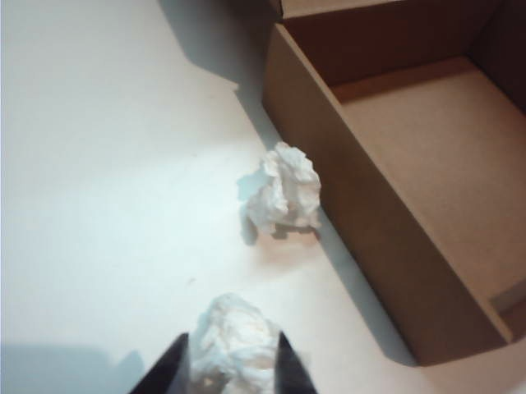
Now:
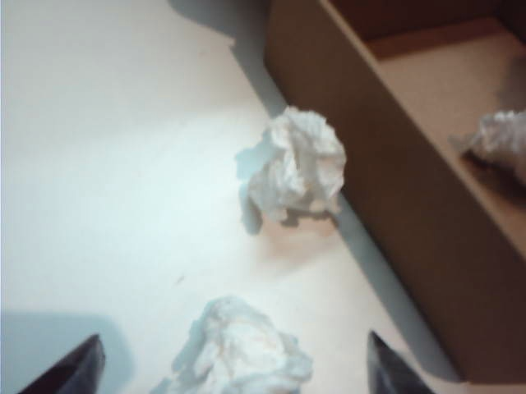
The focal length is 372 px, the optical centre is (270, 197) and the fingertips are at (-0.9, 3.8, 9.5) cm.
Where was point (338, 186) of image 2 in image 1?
[315, 206]
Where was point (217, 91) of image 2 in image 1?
[223, 128]
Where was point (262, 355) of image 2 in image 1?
[252, 335]
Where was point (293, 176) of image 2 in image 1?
[279, 199]
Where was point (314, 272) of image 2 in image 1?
[298, 275]
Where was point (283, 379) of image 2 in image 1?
[265, 349]
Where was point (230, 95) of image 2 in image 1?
[233, 131]
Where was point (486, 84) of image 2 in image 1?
[453, 117]
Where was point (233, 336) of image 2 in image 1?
[230, 321]
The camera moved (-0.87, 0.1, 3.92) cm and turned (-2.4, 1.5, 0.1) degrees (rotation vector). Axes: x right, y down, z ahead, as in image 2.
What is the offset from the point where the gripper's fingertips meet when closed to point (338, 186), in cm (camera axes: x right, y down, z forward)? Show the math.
Match in image 1: (315, 206)
Lens distortion: small
Corrected for the turn = (315, 206) rotated by (2.4, -1.5, -0.1) degrees = (305, 190)
Parallax in x = 305 - 338 = -33 px
Pixels from centre = 305 - 270 = 35 px
Depth = (focal length * move right - pixels from centre * move ahead) / parallax = (372 * (-0.87) - 35 * 3.92) / (-33) = (-323.64 - 137.2) / (-33) = -460.84 / (-33) = 14.0 cm
Right of the camera = (x - centre x) * depth / focal length = (338 - 270) * 14.0 / 372 = 2.6 cm
Down from the camera = (y - centre y) * depth / focal length = (186 - 197) * 14.0 / 372 = -0.4 cm
From the fingertips = (right, down, depth) - fingertips = (2.6, -0.4, 14.0) - (-0.9, 3.8, 9.5) = (3.5, -4.2, 4.5) cm
Between the fingers? no
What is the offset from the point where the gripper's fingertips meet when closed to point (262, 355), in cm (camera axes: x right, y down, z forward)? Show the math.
Match in image 1: (252, 335)
Lens distortion: small
Corrected for the turn = (252, 335) rotated by (2.4, -1.5, -0.1) degrees = (243, 318)
Parallax in y = 318 - 355 = -37 px
Pixels from centre = 318 - 197 = 121 px
Depth = (focal length * move down - pixels from centre * move ahead) / parallax = (372 * 0.1 - 121 * 3.92) / (-37) = (37.2 - 474.32) / (-37) = -437.12 / (-37) = 11.8 cm
Right of the camera = (x - centre x) * depth / focal length = (262 - 270) * 11.8 / 372 = -0.3 cm
Down from the camera = (y - centre y) * depth / focal length = (355 - 197) * 11.8 / 372 = 5.0 cm
From the fingertips = (right, down, depth) - fingertips = (-0.3, 5.0, 11.8) - (-0.9, 3.8, 9.5) = (0.6, 1.2, 2.3) cm
Between the fingers? no
